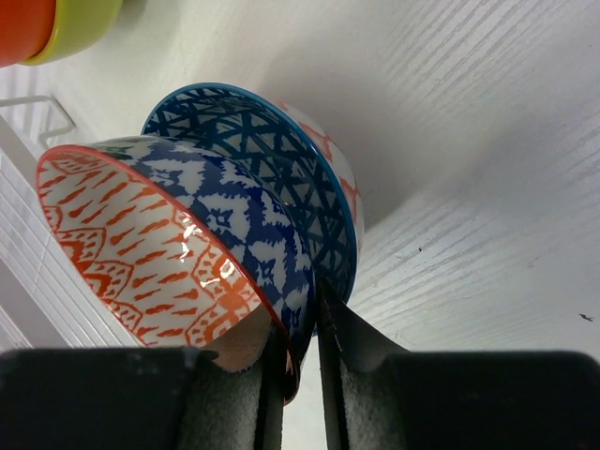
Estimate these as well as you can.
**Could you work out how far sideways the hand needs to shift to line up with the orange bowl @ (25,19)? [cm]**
left: 11 centimeters

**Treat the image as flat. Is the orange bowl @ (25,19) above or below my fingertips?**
above

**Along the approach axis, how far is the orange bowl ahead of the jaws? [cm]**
approx. 8 centimeters

